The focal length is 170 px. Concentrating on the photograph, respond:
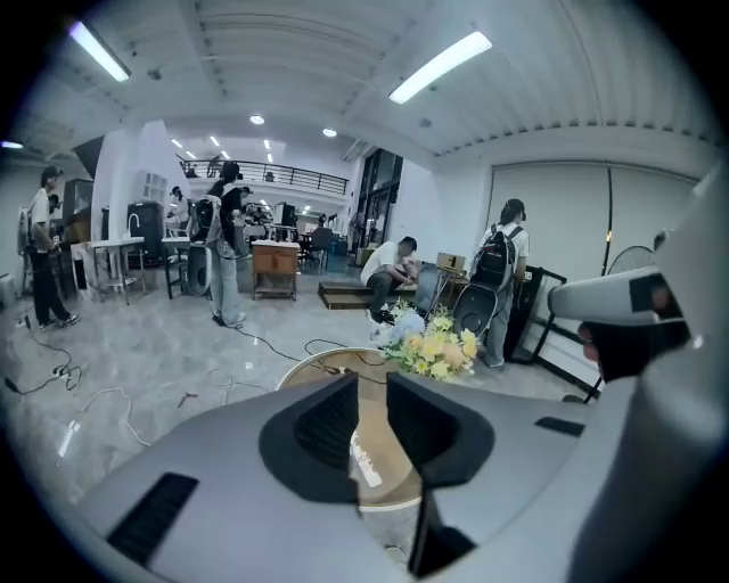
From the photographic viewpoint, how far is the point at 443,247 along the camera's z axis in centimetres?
291.9

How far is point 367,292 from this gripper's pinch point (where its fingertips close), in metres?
2.635

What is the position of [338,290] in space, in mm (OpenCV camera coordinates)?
(-422, 10, 2550)

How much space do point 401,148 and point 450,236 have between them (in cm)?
179.3

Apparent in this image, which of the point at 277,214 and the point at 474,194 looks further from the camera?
the point at 277,214

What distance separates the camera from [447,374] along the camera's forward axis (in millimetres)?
348

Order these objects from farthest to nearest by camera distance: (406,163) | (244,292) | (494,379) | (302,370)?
(406,163) → (244,292) → (494,379) → (302,370)

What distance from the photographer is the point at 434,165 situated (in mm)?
2858

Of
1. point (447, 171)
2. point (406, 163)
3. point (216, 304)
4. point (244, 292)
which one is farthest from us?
point (406, 163)

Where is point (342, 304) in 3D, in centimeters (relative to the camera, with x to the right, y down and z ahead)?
(-33.1, 19.2, 227.4)

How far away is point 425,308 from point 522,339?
134.6 centimetres

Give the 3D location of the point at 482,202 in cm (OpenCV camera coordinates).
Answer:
(176.4, -135.3, 217.5)

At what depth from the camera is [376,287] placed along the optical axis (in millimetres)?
2126

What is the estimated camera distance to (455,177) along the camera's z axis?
2549 mm

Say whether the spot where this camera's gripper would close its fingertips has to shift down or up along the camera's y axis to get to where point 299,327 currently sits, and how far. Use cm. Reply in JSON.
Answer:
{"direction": "down", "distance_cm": 32.4}

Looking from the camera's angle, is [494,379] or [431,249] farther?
[431,249]

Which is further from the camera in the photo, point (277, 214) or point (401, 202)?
point (401, 202)

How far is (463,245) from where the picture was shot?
2.548m

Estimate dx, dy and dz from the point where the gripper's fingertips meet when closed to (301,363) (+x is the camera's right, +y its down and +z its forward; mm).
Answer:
(-253, 222, 480)

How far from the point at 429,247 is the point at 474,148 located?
194.4cm

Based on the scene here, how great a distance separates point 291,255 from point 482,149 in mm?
3305

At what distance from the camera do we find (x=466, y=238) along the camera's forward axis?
248.2 cm

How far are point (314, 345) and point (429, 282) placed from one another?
180.7 cm

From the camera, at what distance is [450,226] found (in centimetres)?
275.2

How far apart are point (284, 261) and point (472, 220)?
2834 mm

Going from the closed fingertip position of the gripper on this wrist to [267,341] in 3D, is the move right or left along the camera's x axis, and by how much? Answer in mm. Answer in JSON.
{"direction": "left", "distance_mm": 871}

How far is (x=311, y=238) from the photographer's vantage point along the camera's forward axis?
301.0cm
